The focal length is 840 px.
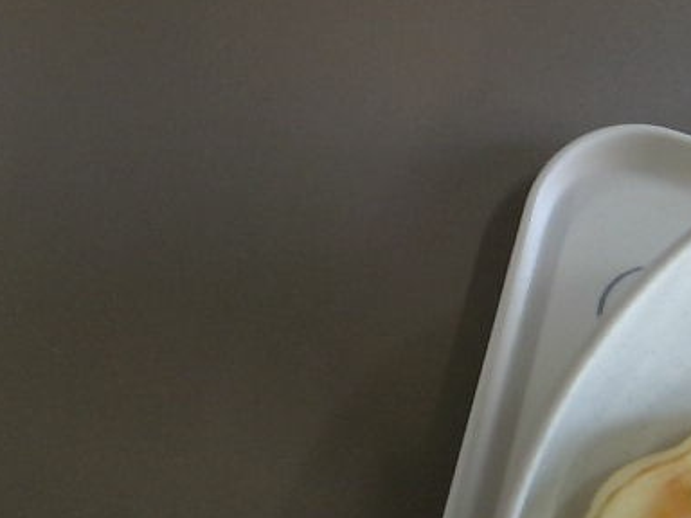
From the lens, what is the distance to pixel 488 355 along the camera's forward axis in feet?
0.765

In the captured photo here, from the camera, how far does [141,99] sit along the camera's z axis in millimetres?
244

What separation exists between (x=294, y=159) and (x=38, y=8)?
85mm

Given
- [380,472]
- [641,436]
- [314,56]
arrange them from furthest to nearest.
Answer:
[314,56], [380,472], [641,436]

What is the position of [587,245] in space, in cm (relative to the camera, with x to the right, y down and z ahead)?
(7.1, -0.4, 24.0)

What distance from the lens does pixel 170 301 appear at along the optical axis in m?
0.233

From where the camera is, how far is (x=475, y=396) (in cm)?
23.1

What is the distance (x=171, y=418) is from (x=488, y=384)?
0.086 meters

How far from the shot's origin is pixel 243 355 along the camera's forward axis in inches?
9.10

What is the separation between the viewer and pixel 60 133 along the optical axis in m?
0.241

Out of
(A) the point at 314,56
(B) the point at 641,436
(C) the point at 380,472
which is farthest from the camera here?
(A) the point at 314,56

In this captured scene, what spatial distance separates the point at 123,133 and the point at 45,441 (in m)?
0.085

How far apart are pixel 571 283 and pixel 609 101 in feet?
0.196

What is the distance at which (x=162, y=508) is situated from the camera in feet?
0.729

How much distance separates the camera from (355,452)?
0.746 feet

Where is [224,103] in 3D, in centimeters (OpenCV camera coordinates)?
(-3.5, -4.5, 24.5)

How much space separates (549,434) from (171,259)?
11.6cm

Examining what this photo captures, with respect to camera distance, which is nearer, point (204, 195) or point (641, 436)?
point (641, 436)

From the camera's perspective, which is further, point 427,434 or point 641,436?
point 427,434

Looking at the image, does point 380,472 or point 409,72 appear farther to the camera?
point 409,72

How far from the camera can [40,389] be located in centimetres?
22.7

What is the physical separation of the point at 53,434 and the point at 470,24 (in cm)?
16.6

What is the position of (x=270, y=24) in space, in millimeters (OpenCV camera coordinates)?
(-22, -70, 251)
